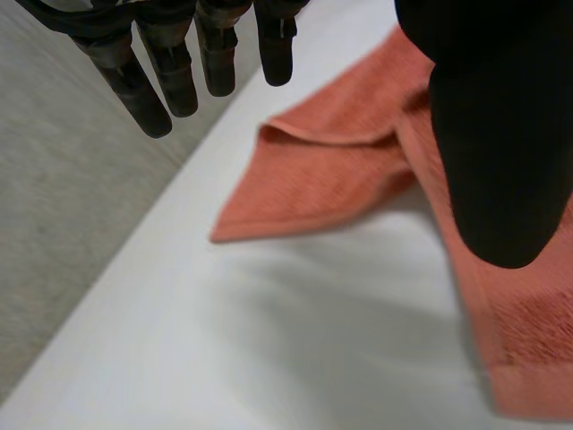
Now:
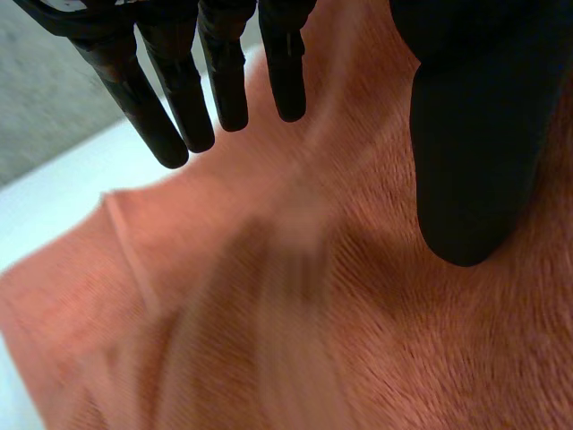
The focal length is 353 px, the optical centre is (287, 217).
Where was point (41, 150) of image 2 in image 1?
[205, 129]
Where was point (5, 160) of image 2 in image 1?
[185, 145]
